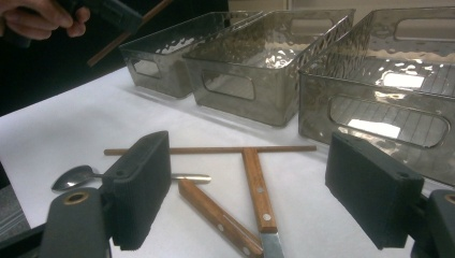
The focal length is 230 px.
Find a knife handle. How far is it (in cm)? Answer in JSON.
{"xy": [245, 241], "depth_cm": 16.3}
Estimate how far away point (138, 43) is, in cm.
45.0
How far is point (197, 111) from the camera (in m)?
0.346
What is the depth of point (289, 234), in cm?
17.6
